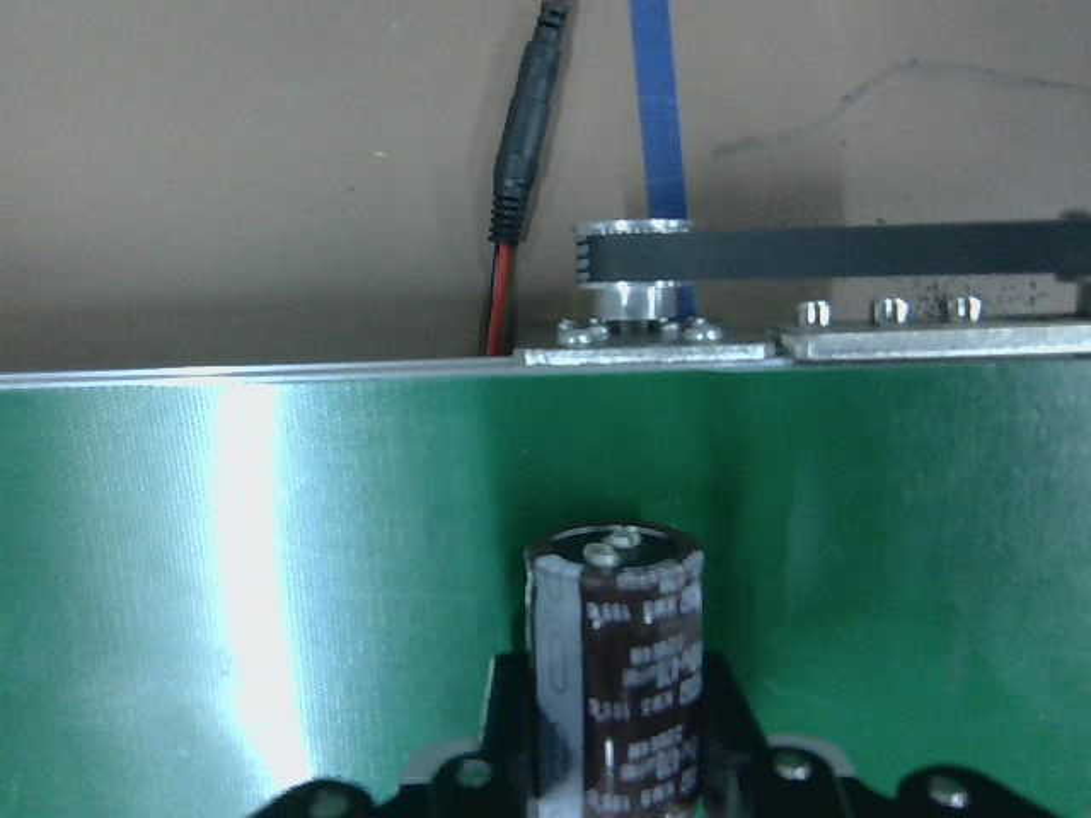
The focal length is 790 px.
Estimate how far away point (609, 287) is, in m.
0.173
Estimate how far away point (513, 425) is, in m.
0.152
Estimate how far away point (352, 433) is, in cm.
15.3
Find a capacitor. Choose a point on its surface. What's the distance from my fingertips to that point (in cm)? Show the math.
Where the fingertips would meet: pixel (609, 700), depth ≈ 16.0 cm
Capacitor: pixel (611, 588), depth ≈ 12.6 cm
Forward = object depth - fingertip depth = 12.6 - 16.0 = -3.4 cm
Right of the fingertips ≈ -0.2 cm
Down from the fingertips ≈ -3.0 cm
Distance = √(forward² + right² + down²) = √((-3.4)² + (-0.2)² + (-3.0)²) = 4.5 cm
